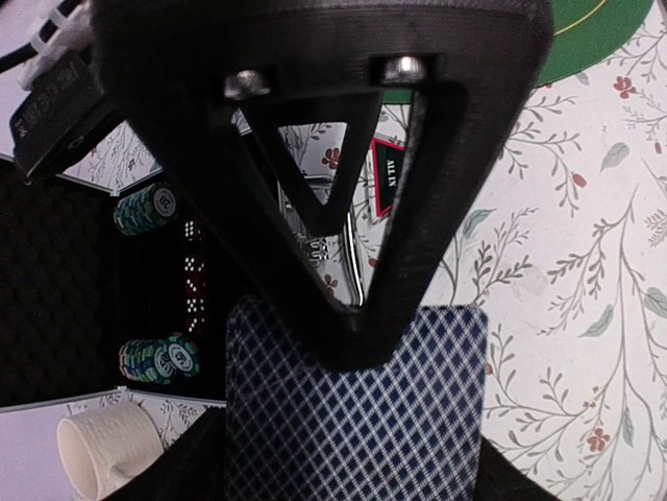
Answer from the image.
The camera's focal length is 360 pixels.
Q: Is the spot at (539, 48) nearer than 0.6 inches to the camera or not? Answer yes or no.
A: no
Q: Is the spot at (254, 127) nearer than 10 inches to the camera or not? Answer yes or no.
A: yes
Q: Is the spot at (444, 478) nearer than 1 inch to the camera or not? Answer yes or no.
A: no
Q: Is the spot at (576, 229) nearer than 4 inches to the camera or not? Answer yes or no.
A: no
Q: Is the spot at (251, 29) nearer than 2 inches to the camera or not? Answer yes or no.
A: yes
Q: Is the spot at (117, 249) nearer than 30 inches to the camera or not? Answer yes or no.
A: yes
